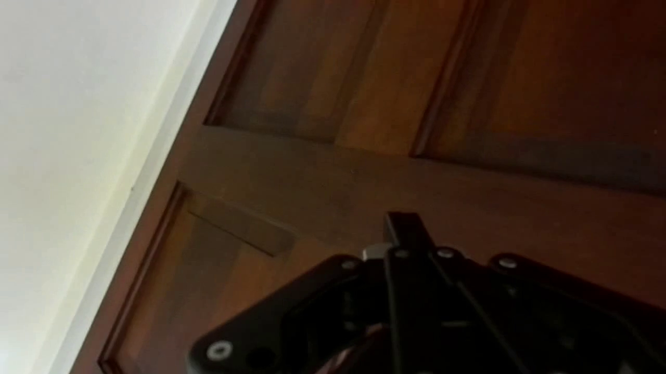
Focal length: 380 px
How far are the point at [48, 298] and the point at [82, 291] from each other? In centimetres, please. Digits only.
5.7
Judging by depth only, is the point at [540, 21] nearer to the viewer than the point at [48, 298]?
yes
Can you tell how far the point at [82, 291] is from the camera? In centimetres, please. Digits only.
70.1
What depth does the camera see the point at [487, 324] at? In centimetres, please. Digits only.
8.8
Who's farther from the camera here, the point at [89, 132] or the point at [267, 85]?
point at [89, 132]
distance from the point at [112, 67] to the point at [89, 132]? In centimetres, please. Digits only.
11.7
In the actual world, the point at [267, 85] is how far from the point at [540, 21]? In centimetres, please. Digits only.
35.9
